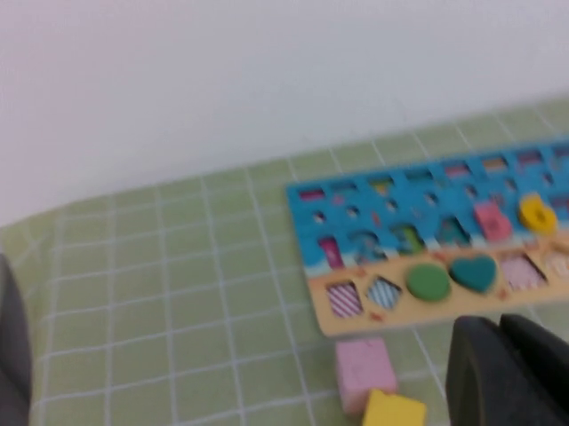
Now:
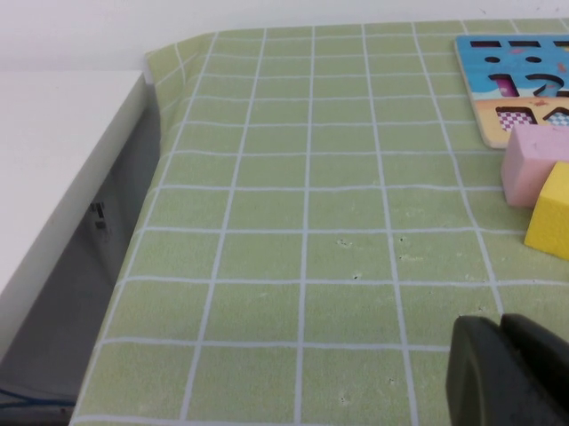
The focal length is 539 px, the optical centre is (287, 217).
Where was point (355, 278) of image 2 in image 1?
out of view
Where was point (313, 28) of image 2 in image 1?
[157, 189]
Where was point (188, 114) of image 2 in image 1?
[50, 344]
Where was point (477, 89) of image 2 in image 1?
[309, 261]
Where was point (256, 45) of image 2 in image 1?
[104, 224]
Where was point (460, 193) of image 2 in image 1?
[305, 404]
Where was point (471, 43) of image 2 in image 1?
[299, 193]
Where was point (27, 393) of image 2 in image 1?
out of view
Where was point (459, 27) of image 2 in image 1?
[287, 170]
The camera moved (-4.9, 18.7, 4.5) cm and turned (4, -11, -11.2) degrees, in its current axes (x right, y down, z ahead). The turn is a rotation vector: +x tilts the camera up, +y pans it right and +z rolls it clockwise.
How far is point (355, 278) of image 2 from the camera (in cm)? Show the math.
Same point in image 1: out of view, so can't triangulate
Depth ≈ 28.2 cm
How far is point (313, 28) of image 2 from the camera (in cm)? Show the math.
Same point in image 1: (157, 189)
Lens distortion: small
With the camera's turn undone = (157, 189) rotated by (-4, 11, 11.2) degrees = (266, 213)
Shift in y = 213 − 28 = 185 px
Pixels from centre = 213 − 217 = -4 px
Depth = (focal length × move down − pixels from centre × move ahead) ÷ shift = (539 × 18.7 − (-4) × 4.5) ÷ 185 = (10079.3 − (-18)) ÷ 185 = 10097.3 ÷ 185 = 54.6 cm
